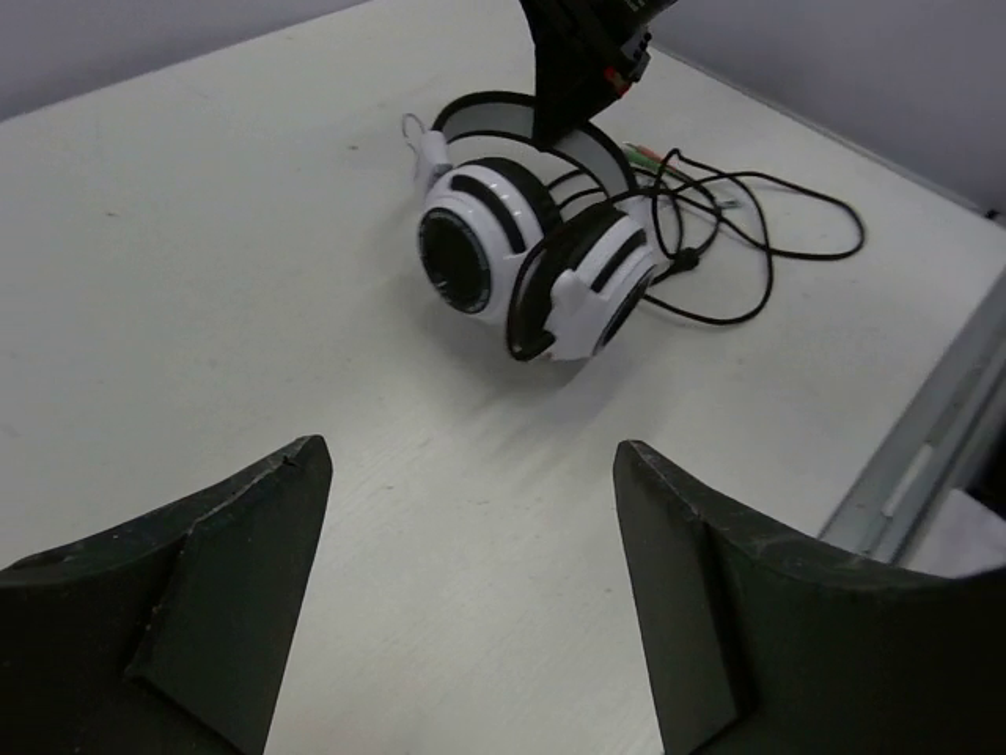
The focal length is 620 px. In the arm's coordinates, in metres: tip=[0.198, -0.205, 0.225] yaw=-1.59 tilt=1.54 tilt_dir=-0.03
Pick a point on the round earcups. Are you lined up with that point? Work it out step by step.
Round earcups: pixel (472, 252)
Spot straight below the gripper: (432, 664)
Offset right in the picture ≈ 0.006 m
Offset up in the picture ≈ 0.182 m
Picture right, in the arm's axes = (cos(yaw), sin(yaw)) = (cos(-1.59), sin(-1.59)) = (-0.019, -1.000)
Picture up, in the arm's axes = (-sin(yaw), cos(yaw)) = (1.000, -0.019)
Move = offset right · picture right + offset up · picture up = 0.006 · (-0.019, -1.000) + 0.182 · (1.000, -0.019) = (0.182, -0.009) m
New position = tip + move = (0.198, -0.205) + (0.182, -0.009) = (0.380, -0.214) m
Length of the move = √(0.182² + (-0.009)²) = 0.182 m
Lined up (within 0.02 m)? 0.182 ≥ 0.02, so no
